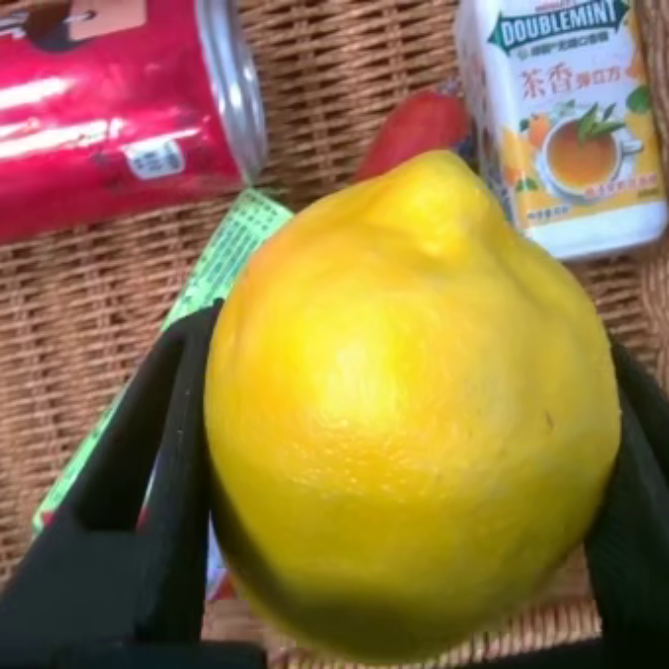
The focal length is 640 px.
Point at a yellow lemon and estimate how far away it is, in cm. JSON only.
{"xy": [411, 405], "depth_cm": 7.9}
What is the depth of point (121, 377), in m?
0.223
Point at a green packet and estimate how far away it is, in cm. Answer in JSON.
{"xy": [257, 216], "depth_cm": 19.7}
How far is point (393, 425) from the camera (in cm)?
7.9
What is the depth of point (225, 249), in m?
0.198
